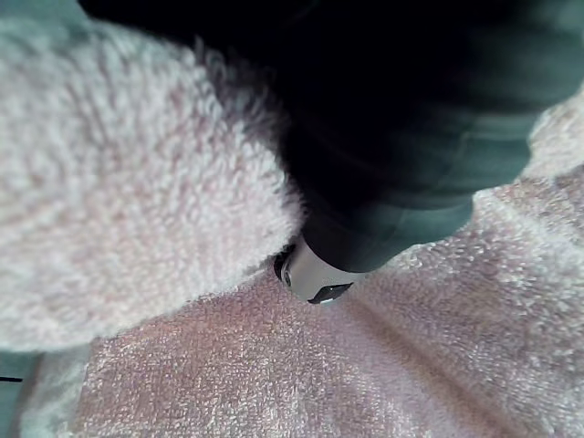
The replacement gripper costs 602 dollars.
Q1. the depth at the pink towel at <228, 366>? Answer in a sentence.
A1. Seen from the camera, the pink towel at <228, 366> lies at a depth of 5.2 inches.

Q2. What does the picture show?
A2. A close-up of pale pink towelling with a dark ribbed object and its silver-coloured tip against it.

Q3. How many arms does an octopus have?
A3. Eight arms

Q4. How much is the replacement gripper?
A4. The replacement gripper costs 602 dollars.

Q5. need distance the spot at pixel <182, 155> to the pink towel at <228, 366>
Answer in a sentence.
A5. distance from the spot at pixel <182, 155> to the pink towel at <228, 366> is roughly 4.3 inches

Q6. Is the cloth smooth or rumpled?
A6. Rumpled, with raised folds

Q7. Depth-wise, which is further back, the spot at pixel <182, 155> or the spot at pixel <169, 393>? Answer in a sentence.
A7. Of the spot at pixel <182, 155> and the spot at pixel <169, 393>, the camera is farther from the spot at pixel <169, 393>.

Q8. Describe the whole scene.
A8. Pale pink terry cloth fills much of the view, with a blurry raised part on the left. A dark, ribbed object comes down from the top, and a silver-coloured piece at its end is against the cloth.

